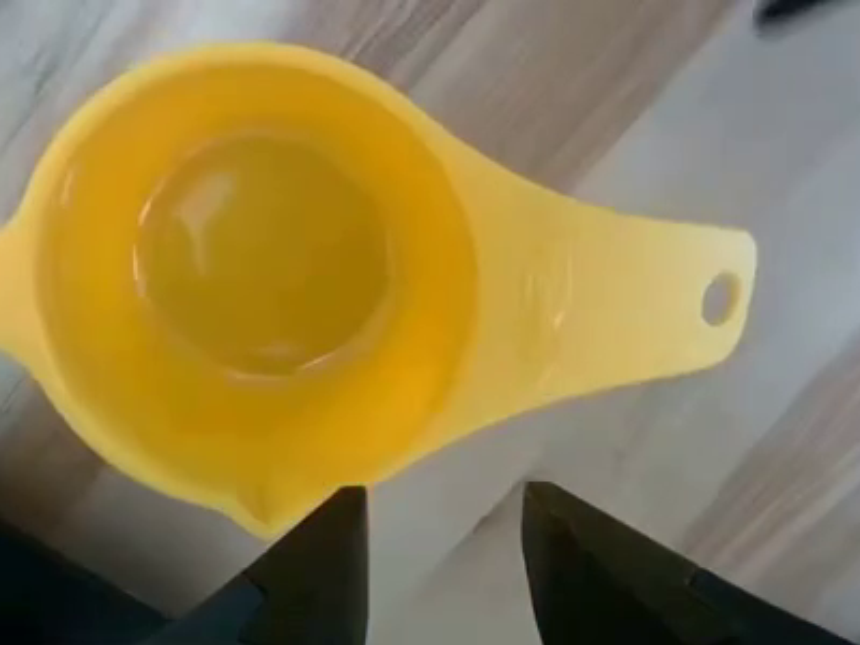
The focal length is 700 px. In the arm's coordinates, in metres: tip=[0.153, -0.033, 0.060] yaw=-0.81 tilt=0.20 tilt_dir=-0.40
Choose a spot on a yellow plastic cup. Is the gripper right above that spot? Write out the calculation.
Yellow plastic cup: at (284, 291)
Going straight down, the gripper lands at: (408, 457)
Offset right in the image ~ -0.020 m
Offset up in the image ~ 0.028 m
Image right, in the arm's axes = (cos(yaw), sin(yaw)) = (cos(-0.81), sin(-0.81)) = (0.689, -0.724)
Image up, in the arm's axes = (-sin(yaw), cos(yaw)) = (0.724, 0.689)
Move = offset right * image right + offset up * image up = -0.020 * (0.689, -0.724) + 0.028 * (0.724, 0.689) = (0.006, 0.034) m
Goal = tip + move = (0.153, -0.033) + (0.006, 0.034) = (0.159, 0.001) m
Length of the move = sqrt(0.006**2 + 0.034**2) = 0.035 m
Lined up (within 0.02 m)? 0.035 >= 0.02, so no
